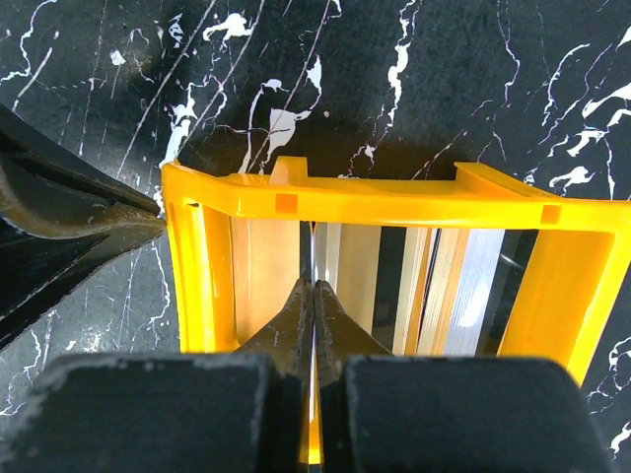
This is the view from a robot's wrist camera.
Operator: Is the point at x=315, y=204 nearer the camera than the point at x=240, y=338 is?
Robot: Yes.
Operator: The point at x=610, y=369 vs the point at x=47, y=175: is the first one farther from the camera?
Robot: Yes.
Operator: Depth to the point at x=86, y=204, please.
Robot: I'd estimate 12.0 centimetres.
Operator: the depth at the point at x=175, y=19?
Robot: Looks like 17.0 centimetres.
